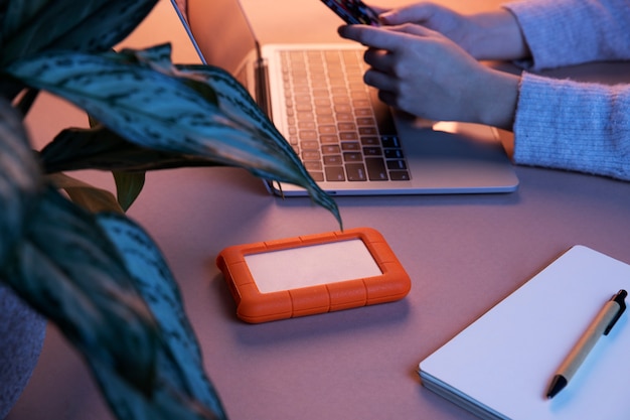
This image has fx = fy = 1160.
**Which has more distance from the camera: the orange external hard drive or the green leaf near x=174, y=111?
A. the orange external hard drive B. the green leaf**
A

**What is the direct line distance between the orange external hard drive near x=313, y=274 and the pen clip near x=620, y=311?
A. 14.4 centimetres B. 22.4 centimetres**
B

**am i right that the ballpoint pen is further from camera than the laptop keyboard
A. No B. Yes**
A

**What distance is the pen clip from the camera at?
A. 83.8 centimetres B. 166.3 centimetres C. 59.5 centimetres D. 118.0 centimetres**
A

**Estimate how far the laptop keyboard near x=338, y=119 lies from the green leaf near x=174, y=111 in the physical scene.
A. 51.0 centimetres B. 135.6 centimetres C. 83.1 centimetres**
A

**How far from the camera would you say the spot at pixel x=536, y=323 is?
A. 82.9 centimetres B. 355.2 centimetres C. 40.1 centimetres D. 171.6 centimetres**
A

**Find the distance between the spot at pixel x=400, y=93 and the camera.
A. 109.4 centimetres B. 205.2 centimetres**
A

